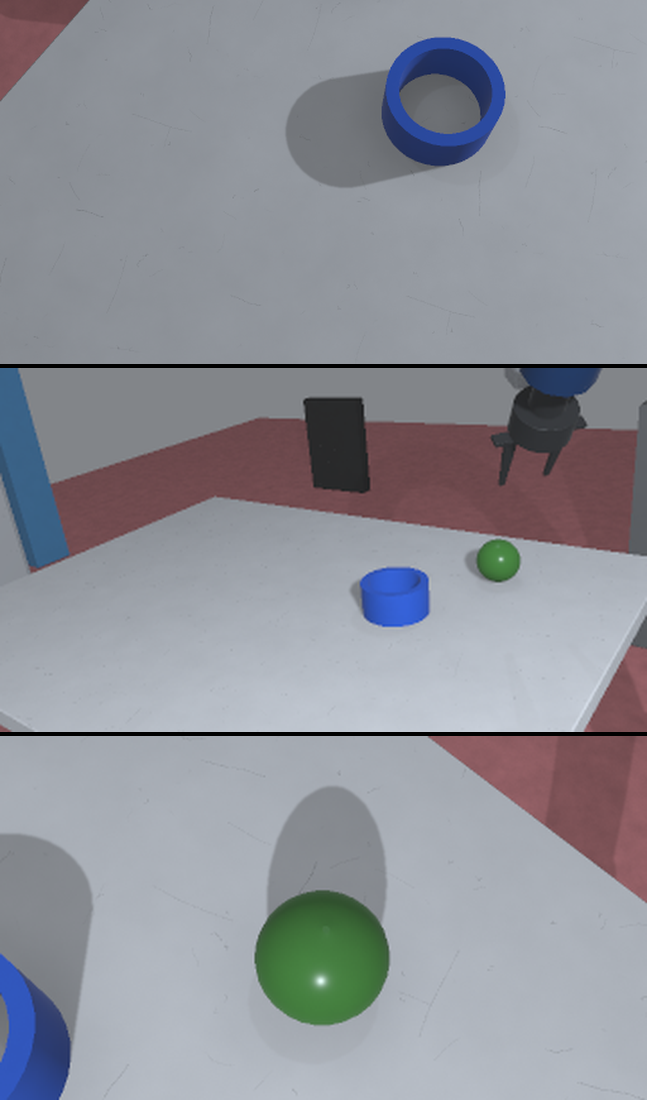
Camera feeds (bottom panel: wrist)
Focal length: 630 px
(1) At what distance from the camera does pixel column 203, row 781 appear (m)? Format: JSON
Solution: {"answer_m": 0.387}
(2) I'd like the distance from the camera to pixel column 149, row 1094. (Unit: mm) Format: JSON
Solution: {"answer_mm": 303}
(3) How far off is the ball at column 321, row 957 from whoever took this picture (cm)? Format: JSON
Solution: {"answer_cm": 27.2}
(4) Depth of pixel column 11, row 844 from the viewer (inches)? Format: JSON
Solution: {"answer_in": 14.2}
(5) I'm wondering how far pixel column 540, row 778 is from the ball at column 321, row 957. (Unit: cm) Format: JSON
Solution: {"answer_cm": 127.5}
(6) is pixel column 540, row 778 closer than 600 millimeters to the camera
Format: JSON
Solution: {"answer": false}
